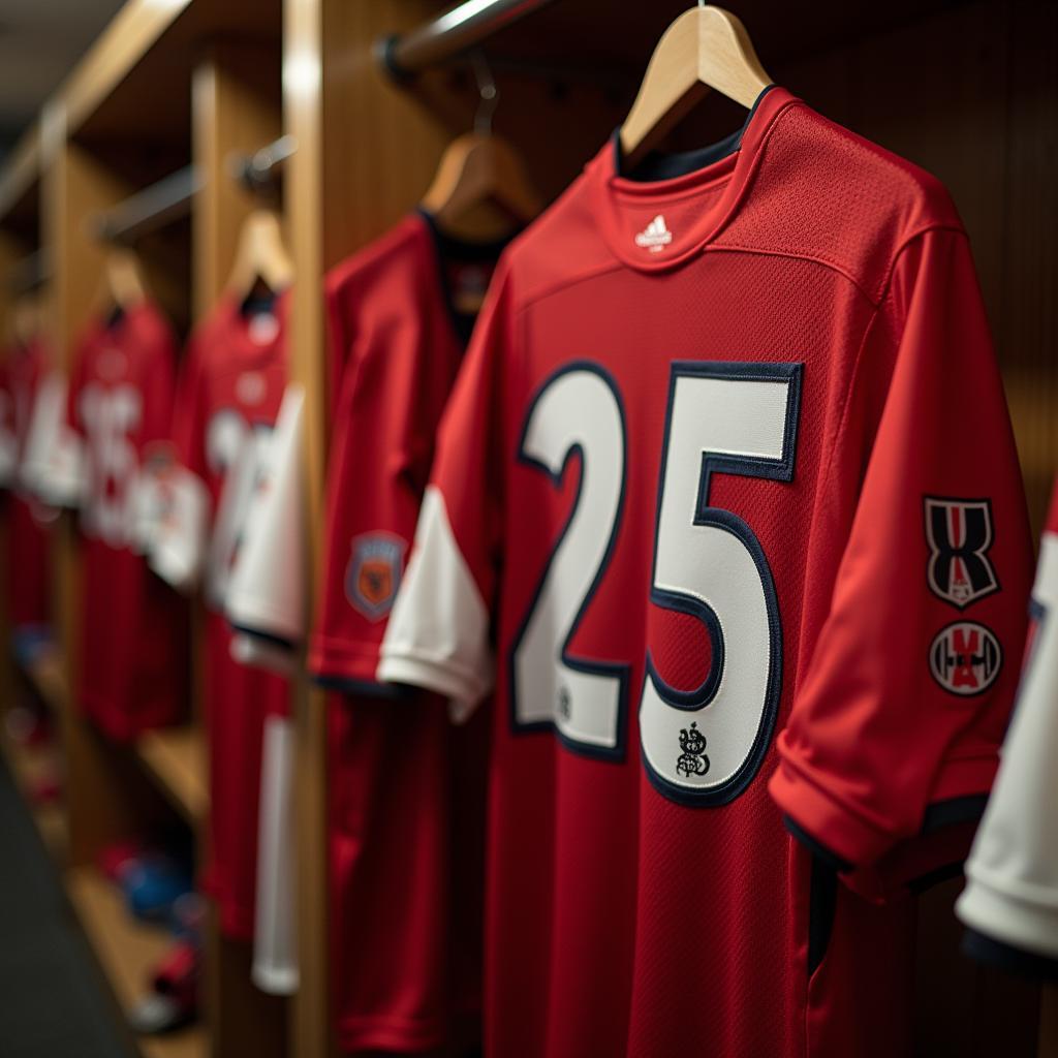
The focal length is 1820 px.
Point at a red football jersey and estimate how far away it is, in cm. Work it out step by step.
Pixel: (386, 741)
Opposite edges: (393, 232), (405, 1046)
Size in pixels = sqrt((405 - 393)**2 + (1046 - 232)**2) = 814 px
Physical size ~ 64.9 cm
Distance = focal length * physical size / size in pixels = 1820 * 64.9 / 814 = 145.1 cm
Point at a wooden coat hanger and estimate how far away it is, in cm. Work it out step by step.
Pixel: (480, 176)
Opposite edges: (476, 239), (483, 59)
Size in pixels = sqrt((483 - 476)**2 + (239 - 59)**2) = 180 px
Physical size ~ 14.2 cm
Distance = focal length * physical size / size in pixels = 1820 * 14.2 / 180 = 143.6 cm
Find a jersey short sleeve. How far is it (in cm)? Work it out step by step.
Pixel: (913, 578)
Opposite edges: (876, 858), (961, 234)
Size in pixels = sqrt((961 - 876)**2 + (858 - 234)**2) = 630 px
Physical size ~ 34.1 cm
Distance = focal length * physical size / size in pixels = 1820 * 34.1 / 630 = 98.5 cm
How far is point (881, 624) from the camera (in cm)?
96.9
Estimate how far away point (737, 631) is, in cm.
112.9
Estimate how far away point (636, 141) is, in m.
1.204
